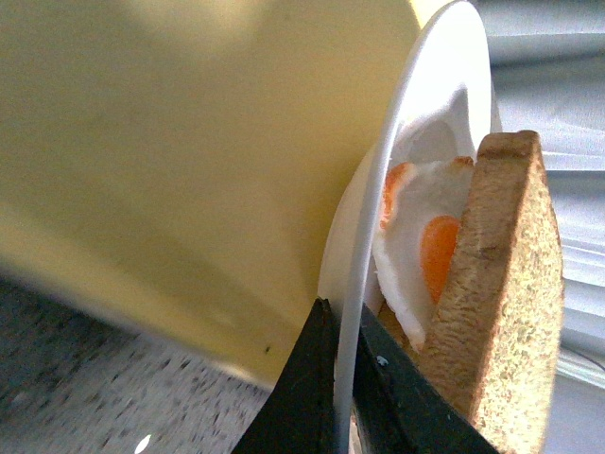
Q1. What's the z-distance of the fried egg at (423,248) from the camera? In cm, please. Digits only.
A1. 13.6

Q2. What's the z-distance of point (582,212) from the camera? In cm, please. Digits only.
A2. 46.1

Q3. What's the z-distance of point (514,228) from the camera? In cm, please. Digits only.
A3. 12.0

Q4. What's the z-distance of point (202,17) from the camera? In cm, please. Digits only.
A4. 9.4

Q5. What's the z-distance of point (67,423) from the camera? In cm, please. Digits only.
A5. 8.5

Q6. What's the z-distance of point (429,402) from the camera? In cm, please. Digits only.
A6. 6.5

